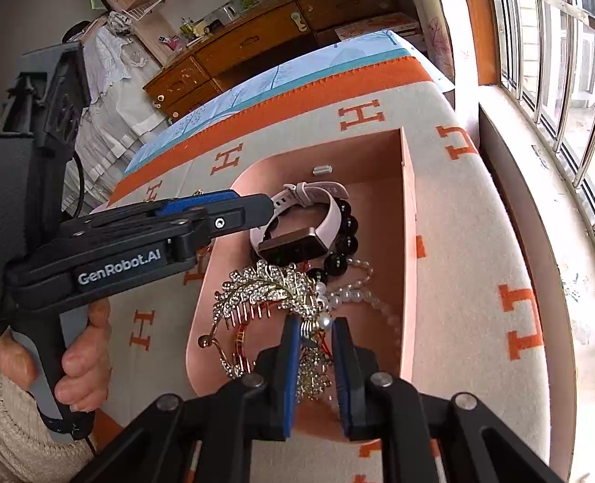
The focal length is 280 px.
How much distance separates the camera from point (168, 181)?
Roughly 15.8 inches from the viewpoint.

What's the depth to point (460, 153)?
The camera is 7.3 inches from point (460, 153).

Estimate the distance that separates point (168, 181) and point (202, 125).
Close to 5.3 inches.

